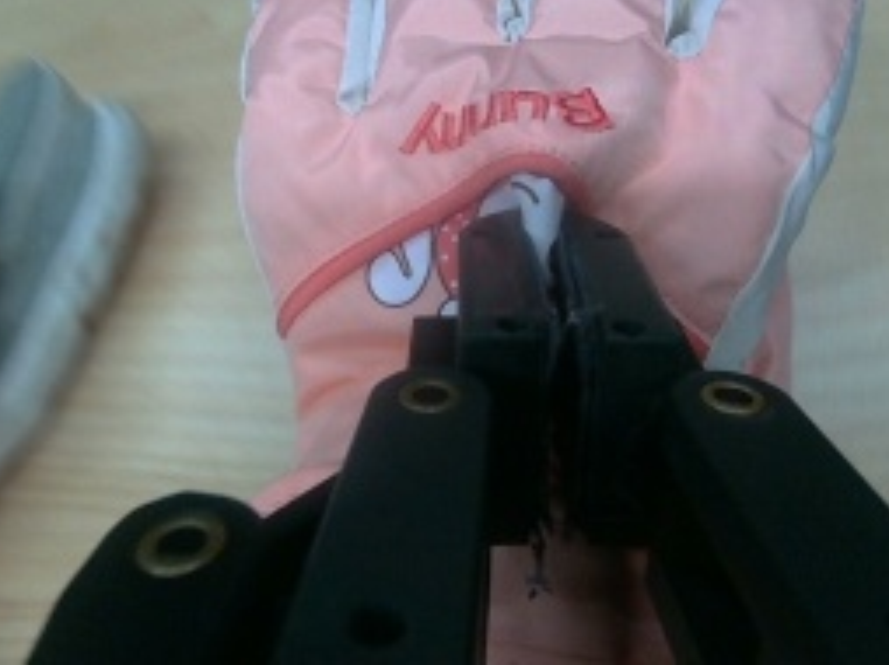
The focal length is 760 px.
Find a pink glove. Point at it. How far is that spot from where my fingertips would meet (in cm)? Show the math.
Where the fingertips would meet: at (520, 288), depth ≈ 11.2 cm
Pink glove: at (484, 64), depth ≈ 13.0 cm
Forward = object depth − fingertip depth = 13.0 − 11.2 = 1.8 cm
Right of the fingertips ≈ -0.5 cm
Down from the fingertips ≈ -3.7 cm
Distance = √(forward² + right² + down²) = √(1.8² + (-0.5)² + (-3.7)²) = 4.1 cm
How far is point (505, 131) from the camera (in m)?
0.12
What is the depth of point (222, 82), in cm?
26.1
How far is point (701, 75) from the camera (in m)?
0.12
